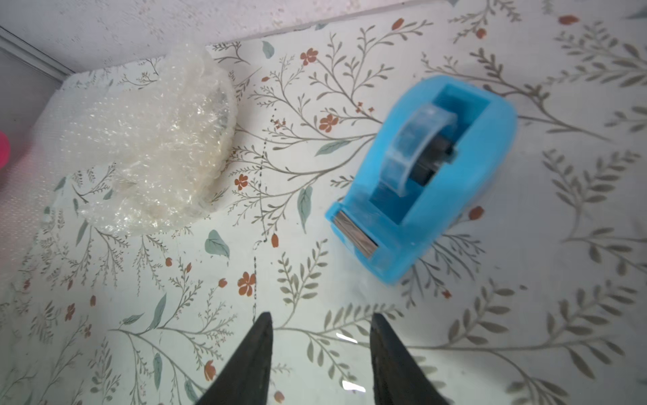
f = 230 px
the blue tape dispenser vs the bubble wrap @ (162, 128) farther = bubble wrap
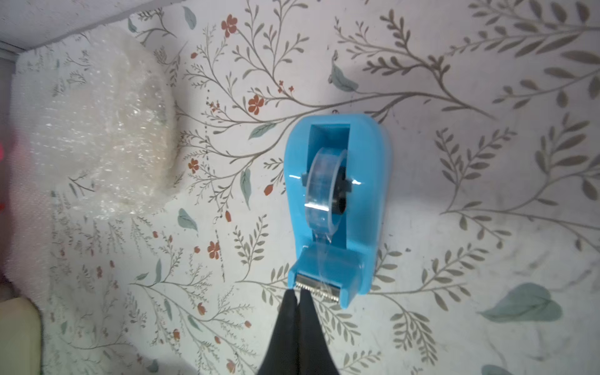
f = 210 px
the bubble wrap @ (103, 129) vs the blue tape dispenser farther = bubble wrap
